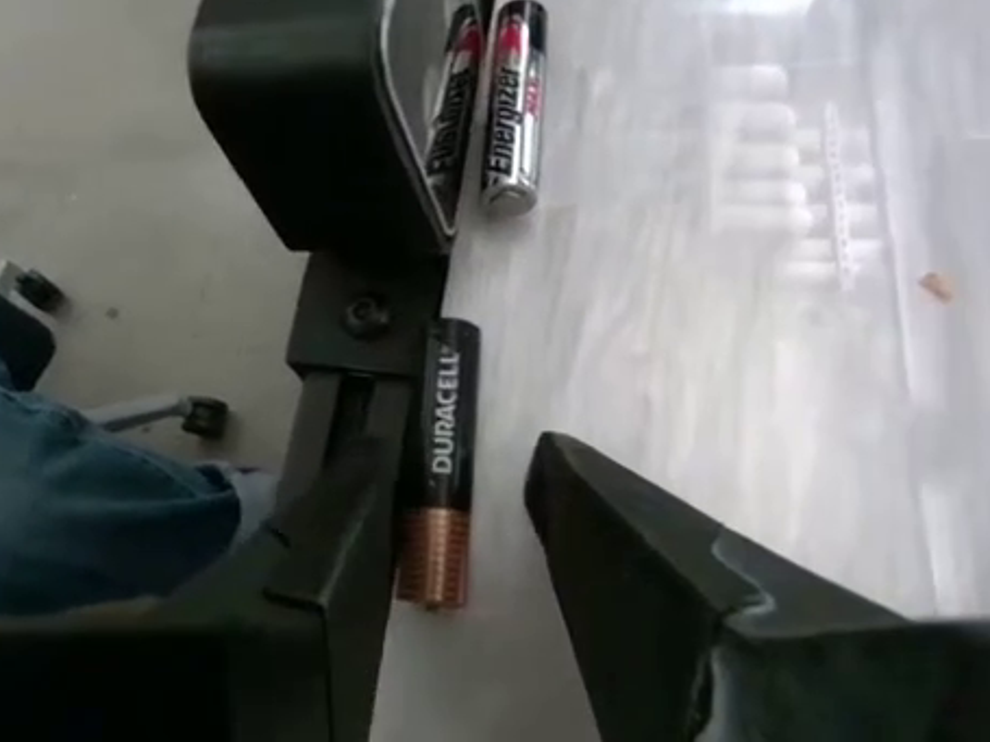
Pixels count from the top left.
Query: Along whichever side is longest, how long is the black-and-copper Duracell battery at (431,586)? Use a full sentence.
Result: The span of the black-and-copper Duracell battery at (431,586) along its longest direction is 3.7 cm.
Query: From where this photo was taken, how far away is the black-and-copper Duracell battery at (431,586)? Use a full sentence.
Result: As far as I can tell, the black-and-copper Duracell battery at (431,586) is 8.9 cm from the camera.
